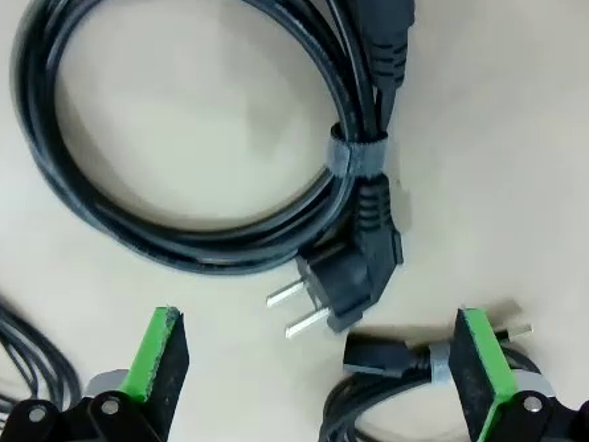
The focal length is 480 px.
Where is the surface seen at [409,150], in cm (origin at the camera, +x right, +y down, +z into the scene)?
(4.4, -2.7, 17.8)

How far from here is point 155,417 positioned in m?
0.103

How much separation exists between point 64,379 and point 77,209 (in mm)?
155

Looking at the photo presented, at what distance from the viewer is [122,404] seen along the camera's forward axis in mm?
94

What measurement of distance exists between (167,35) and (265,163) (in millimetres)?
63

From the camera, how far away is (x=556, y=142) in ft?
0.551

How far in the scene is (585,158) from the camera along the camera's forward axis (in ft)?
0.556

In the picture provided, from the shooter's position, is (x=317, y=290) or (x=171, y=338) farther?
(x=317, y=290)

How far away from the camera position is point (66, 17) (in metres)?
0.158

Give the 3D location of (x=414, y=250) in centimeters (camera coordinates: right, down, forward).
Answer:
(5.2, 1.3, 20.3)

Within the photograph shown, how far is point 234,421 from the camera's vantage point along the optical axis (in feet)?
0.952

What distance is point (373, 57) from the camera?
0.141 meters

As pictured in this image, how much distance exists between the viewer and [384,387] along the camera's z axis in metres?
0.230

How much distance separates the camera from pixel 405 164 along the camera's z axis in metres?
0.181

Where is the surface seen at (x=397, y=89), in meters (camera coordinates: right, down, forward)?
(0.034, -0.043, 0.150)

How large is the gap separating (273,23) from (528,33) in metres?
0.092

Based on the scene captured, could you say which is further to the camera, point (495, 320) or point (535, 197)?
point (495, 320)

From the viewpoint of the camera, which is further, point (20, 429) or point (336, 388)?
point (336, 388)

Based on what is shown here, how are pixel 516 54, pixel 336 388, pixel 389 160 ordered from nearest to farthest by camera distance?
1. pixel 516 54
2. pixel 389 160
3. pixel 336 388

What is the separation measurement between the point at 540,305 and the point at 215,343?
6.68 inches

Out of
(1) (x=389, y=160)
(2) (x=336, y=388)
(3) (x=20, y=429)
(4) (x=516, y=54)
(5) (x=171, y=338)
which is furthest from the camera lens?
(2) (x=336, y=388)

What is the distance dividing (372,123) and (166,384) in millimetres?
106

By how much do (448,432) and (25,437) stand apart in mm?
264
